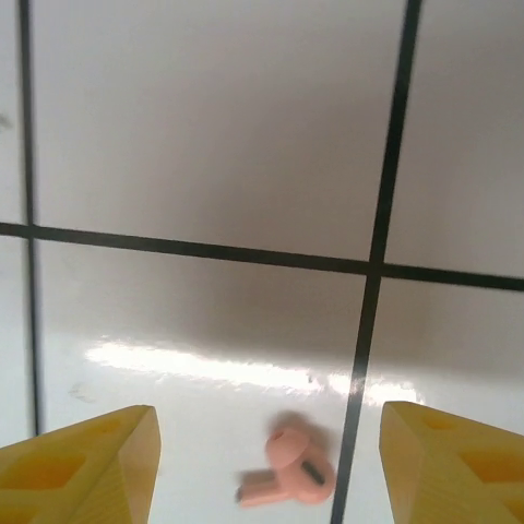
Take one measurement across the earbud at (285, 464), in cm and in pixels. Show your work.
Physical span ≈ 2.2 cm
Opposite edges: (283, 428), (287, 499)
Apparent span = sqrt((287 - 283)^2 + (499 - 428)^2) = 71 px
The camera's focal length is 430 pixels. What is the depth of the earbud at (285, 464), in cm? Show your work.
Depth = focal length * physical span / apparent span = 430 * 2.2 / 71 = 13.3 cm
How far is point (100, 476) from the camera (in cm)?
6.4
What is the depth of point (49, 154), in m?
0.12
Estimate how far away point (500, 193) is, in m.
0.11
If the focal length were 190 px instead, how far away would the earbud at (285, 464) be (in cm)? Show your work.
Depth = focal length * physical span / apparent span = 190 * 2.2 / 71 = 5.9 cm
